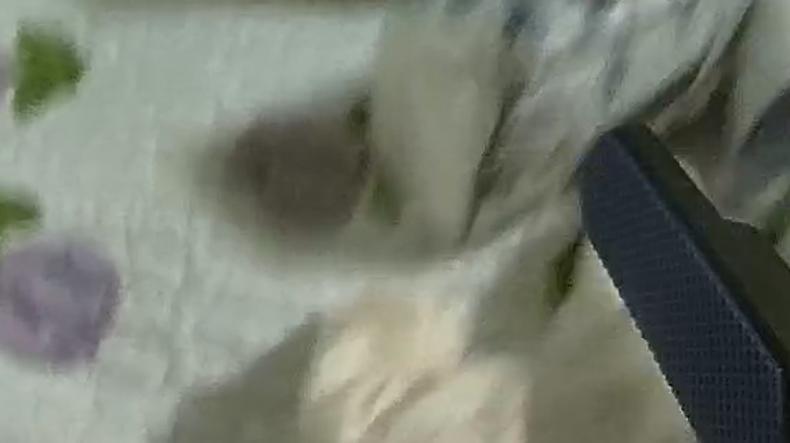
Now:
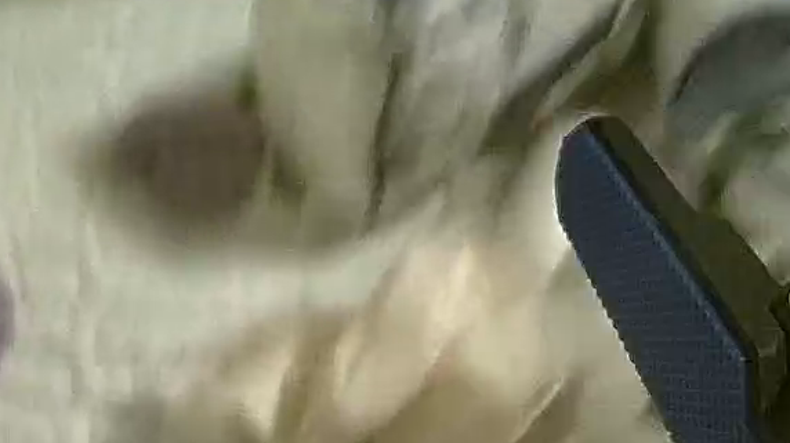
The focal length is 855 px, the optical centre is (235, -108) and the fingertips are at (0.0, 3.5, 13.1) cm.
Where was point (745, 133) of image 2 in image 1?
out of view
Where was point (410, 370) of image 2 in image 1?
[478, 378]
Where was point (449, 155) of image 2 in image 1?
[544, 182]
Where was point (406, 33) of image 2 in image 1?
[523, 64]
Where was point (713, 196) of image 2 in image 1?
[770, 242]
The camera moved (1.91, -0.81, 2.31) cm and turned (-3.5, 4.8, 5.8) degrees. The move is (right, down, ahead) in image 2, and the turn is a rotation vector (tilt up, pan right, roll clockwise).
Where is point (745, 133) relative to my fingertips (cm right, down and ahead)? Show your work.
In image 1: out of view, so can't triangulate
Depth ≈ 19.3 cm
Right of the camera ≈ 13.6 cm
Down from the camera ≈ 6.5 cm
Offset = (right, down, depth) − fingertips = (13.6, 6.5, 19.3) − (0.0, 3.5, 13.1) = (13.6, 3.0, 6.2) cm
Between the fingers? no
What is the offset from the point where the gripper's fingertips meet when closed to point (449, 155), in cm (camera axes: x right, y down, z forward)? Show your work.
In image 1: (544, 182)
Lens distortion: too large to triangulate
Depth ≈ 20.7 cm
Right of the camera ≈ 5.5 cm
Down from the camera ≈ 6.7 cm
Offset = (right, down, depth) − fingertips = (5.5, 6.7, 20.7) − (0.0, 3.5, 13.1) = (5.5, 3.2, 7.6) cm
Between the fingers? no
